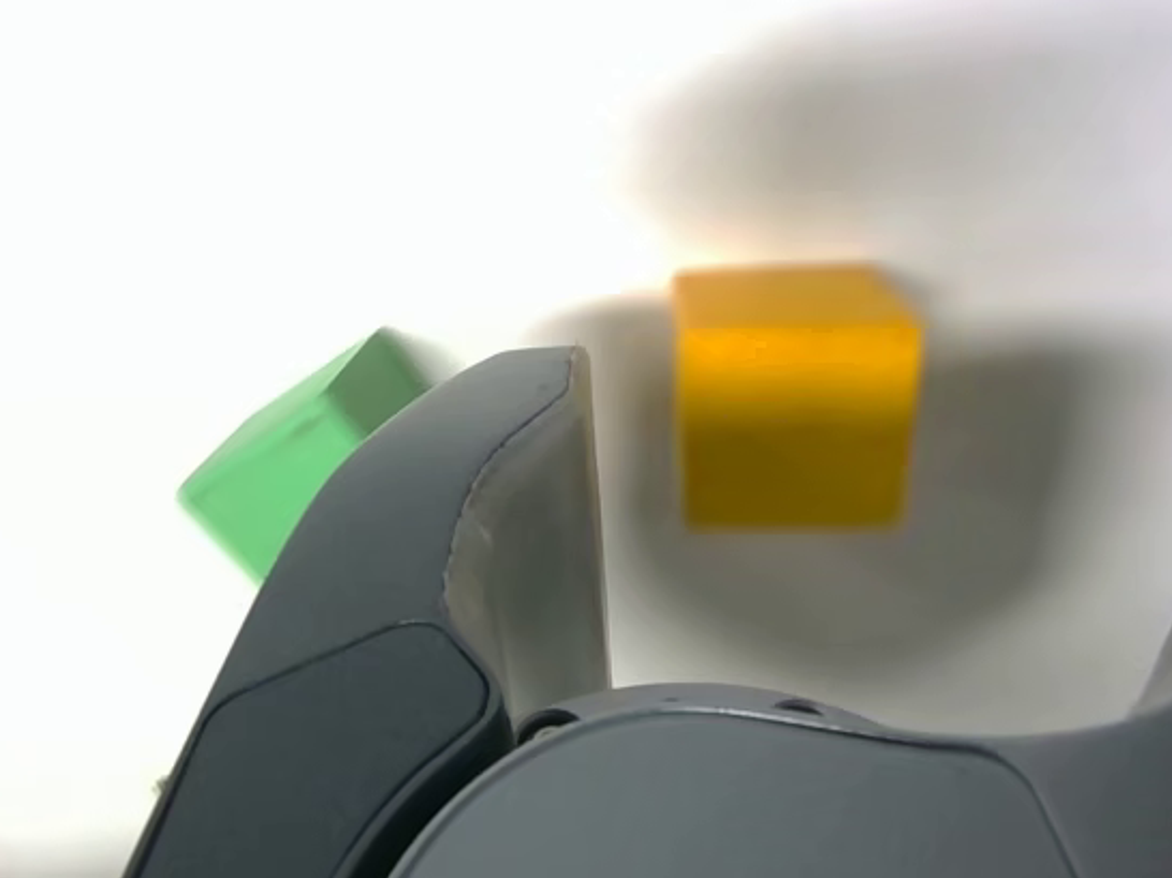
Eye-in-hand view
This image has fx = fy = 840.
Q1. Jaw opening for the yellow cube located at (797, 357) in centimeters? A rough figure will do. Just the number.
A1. 4

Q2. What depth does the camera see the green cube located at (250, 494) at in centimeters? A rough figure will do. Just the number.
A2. 16

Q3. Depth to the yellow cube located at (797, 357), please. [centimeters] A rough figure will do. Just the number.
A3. 14

